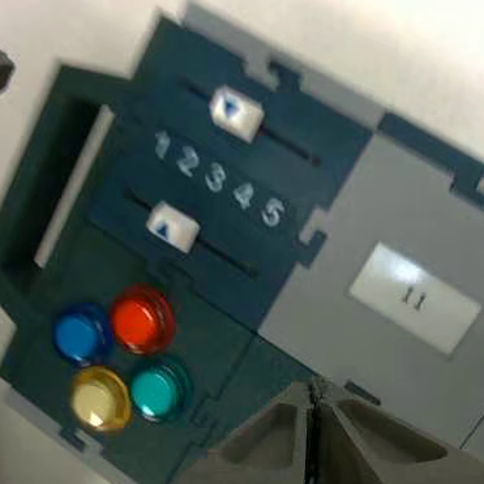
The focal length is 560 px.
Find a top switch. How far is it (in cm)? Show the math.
Position in the image: (236, 112)
Opposite edges: (211, 100), (259, 126)
Size in the image = sqrt((259 - 211)**2 + (126 - 100)**2) = 55 px
Real size ~ 2.2 cm
Depth = focal length * real size / size in the image = 560 * 2.2 / 55 = 22.4 cm
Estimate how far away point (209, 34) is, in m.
0.239
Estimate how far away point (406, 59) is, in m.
0.301
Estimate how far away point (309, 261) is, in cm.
24.0
